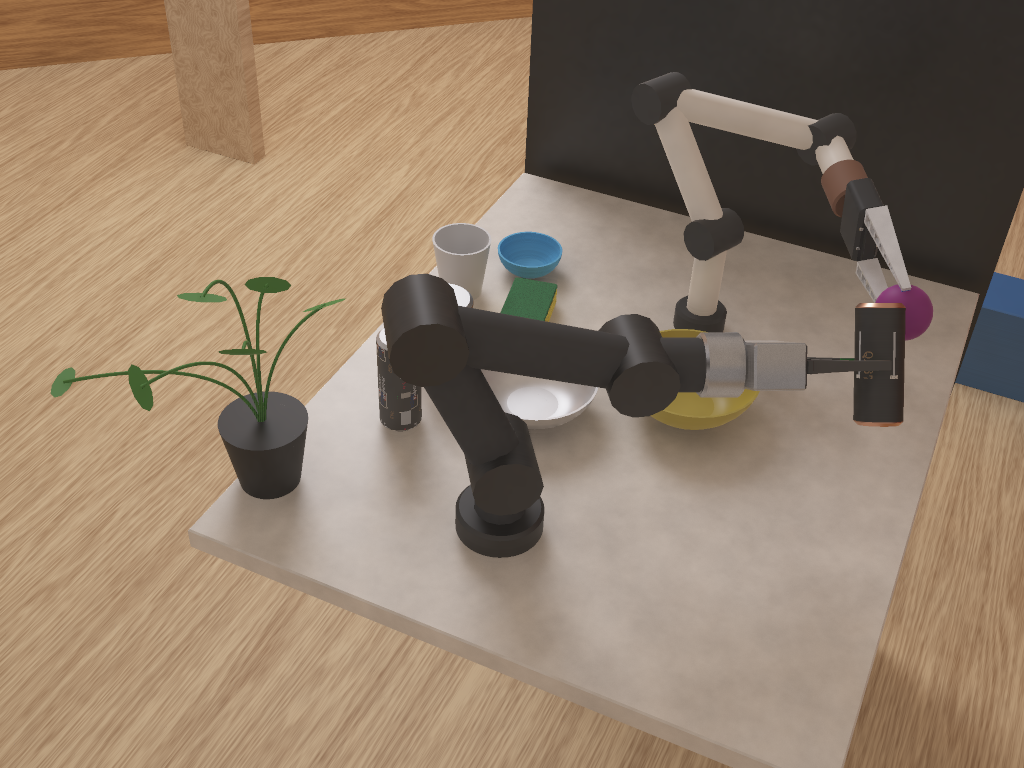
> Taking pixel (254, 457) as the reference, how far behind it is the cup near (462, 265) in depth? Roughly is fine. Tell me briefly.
The difference in camera distance, the cup near (462, 265) minus pixel (254, 457), is 1 foot.
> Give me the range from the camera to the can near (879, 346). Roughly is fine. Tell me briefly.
The can near (879, 346) sits 4 feet from the camera.
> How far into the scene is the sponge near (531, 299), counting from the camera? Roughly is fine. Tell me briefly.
The distance between the lens and the sponge near (531, 299) is 6 feet.
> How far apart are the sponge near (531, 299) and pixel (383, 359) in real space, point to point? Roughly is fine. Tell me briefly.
The estimated distance from pixel (383, 359) to the sponge near (531, 299) is 1 foot.
